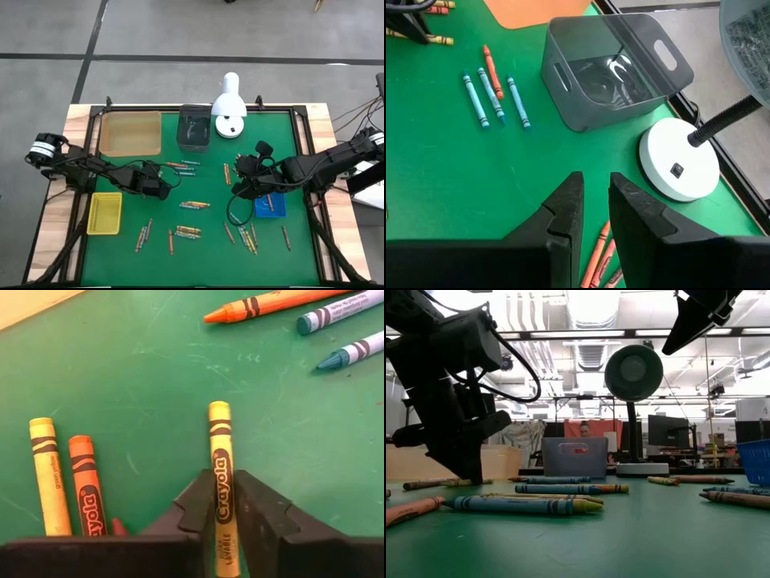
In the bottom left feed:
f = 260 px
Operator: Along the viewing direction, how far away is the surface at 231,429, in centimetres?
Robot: 11cm, roughly.
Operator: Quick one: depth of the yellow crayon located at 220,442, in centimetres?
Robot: 11cm, roughly.
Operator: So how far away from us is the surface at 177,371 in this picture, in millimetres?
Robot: 117mm.
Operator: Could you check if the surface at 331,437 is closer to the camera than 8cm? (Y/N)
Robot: N
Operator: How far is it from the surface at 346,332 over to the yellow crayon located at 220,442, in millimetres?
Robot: Close to 83mm.
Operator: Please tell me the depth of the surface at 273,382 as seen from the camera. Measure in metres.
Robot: Somewhere near 0.12m.
